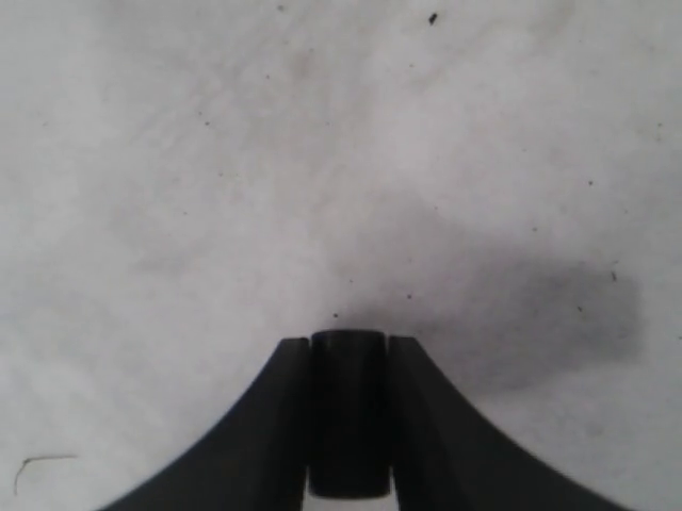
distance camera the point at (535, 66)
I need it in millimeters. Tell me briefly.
152 mm, roughly.
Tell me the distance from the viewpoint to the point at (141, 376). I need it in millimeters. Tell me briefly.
Roughly 154 mm from the viewpoint.
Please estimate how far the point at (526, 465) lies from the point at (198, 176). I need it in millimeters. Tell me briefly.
About 118 mm apart.
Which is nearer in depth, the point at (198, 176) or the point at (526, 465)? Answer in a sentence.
Pretty sure it's the point at (526, 465).
